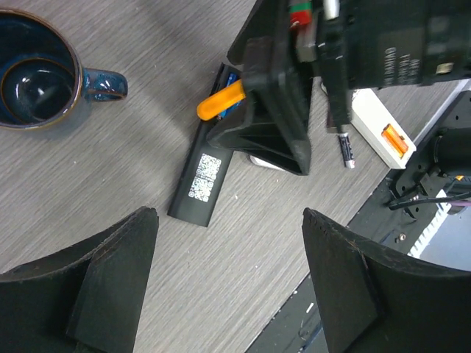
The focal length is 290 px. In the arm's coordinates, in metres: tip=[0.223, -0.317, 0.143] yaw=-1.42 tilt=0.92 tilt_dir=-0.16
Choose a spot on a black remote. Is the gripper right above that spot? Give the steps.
Black remote: pixel (200, 180)
Spot straight below the gripper: (183, 197)
Gap right in the picture ≈ 0.015 m
Gap up in the picture ≈ 0.015 m
Picture right, in the arm's axes = (cos(yaw), sin(yaw)) = (cos(-1.42), sin(-1.42)) = (0.150, -0.989)
Picture up, in the arm's axes = (-sin(yaw), cos(yaw)) = (0.989, 0.150)
Move = gap right * picture right + gap up * picture up = 0.015 * (0.150, -0.989) + 0.015 * (0.989, 0.150) = (0.017, -0.013) m
New position = tip + move = (0.223, -0.317) + (0.017, -0.013) = (0.240, -0.330) m
Distance to move = sqrt(0.017^2 + (-0.013)^2) = 0.021 m
Lined up (within 0.02 m)? 0.021 >= 0.02, so no
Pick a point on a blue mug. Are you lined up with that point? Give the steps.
Blue mug: pixel (37, 70)
Spot straight below the gripper: (183, 197)
Gap right in the picture ≈ -0.108 m
Gap up in the picture ≈ 0.096 m
Picture right, in the arm's axes = (cos(yaw), sin(yaw)) = (cos(-1.42), sin(-1.42)) = (0.150, -0.989)
Picture up, in the arm's axes = (-sin(yaw), cos(yaw)) = (0.989, 0.150)
Move = gap right * picture right + gap up * picture up = -0.108 * (0.150, -0.989) + 0.096 * (0.989, 0.150) = (0.079, 0.121) m
New position = tip + move = (0.223, -0.317) + (0.079, 0.121) = (0.302, -0.196) m
Distance to move = sqrt(0.079^2 + 0.121^2) = 0.145 m
Lined up (within 0.02 m)? 0.145 >= 0.02, so no
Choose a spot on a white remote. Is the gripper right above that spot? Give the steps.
White remote: pixel (383, 132)
Spot straight below the gripper: (183, 197)
Gap right in the picture ≈ 0.234 m
Gap up in the picture ≈ 0.068 m
Picture right, in the arm's axes = (cos(yaw), sin(yaw)) = (cos(-1.42), sin(-1.42)) = (0.150, -0.989)
Picture up, in the arm's axes = (-sin(yaw), cos(yaw)) = (0.989, 0.150)
Move = gap right * picture right + gap up * picture up = 0.234 * (0.150, -0.989) + 0.068 * (0.989, 0.150) = (0.102, -0.221) m
New position = tip + move = (0.223, -0.317) + (0.102, -0.221) = (0.325, -0.538) m
Distance to move = sqrt(0.102^2 + (-0.221)^2) = 0.243 m
Lined up (within 0.02 m)? 0.243 >= 0.02, so no
